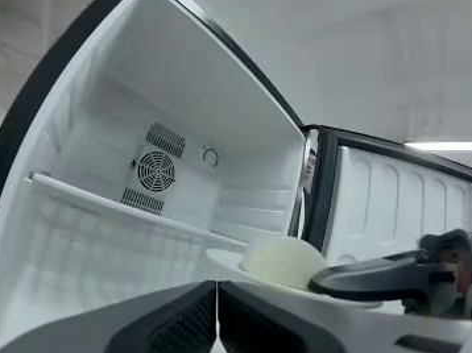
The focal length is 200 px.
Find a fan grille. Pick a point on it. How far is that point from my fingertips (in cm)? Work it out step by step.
Where the fingertips would meet: at (223, 277), depth ≈ 11.0 cm
Fan grille: at (156, 169), depth ≈ 39.4 cm
Forward = object depth - fingertip depth = 39.4 - 11.0 = 28.4 cm
Right of the fingertips ≈ -11.7 cm
Down from the fingertips ≈ -8.8 cm
Total distance = √(forward² + right² + down²) = √(28.4² + (-11.7)² + (-8.8)²) = 32.0 cm
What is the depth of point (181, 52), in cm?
25.0
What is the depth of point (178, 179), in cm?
42.8
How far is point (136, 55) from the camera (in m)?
0.265
